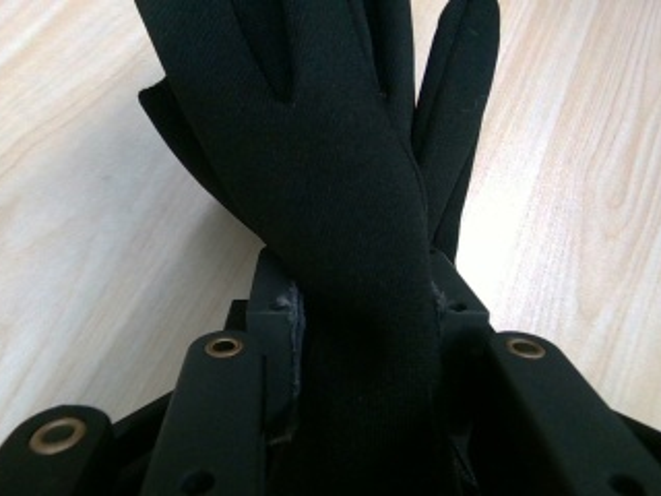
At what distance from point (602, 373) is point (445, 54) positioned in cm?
13.6

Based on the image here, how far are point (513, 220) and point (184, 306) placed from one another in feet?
0.42

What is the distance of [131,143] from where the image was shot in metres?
0.15

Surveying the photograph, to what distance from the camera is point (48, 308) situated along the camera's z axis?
0.13 metres

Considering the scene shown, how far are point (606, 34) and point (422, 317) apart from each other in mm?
218

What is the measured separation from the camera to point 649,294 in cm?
18.6

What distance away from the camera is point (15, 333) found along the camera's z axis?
0.12m

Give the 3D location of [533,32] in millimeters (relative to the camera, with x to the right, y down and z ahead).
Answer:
(94, -100, 210)

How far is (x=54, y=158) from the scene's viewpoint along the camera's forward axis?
138 mm

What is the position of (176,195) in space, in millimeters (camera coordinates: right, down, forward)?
(-51, -18, 146)

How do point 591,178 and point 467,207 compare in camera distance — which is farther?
point 591,178

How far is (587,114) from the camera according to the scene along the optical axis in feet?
0.67

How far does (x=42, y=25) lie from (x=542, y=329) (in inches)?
8.24

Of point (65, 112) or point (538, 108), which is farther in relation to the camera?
point (538, 108)

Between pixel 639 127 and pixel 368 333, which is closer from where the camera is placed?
pixel 368 333

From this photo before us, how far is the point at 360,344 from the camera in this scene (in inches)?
3.29

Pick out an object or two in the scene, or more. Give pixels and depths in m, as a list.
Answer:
- black glove (335, 187): 0.083 m

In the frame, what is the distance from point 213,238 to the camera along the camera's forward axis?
14.5cm
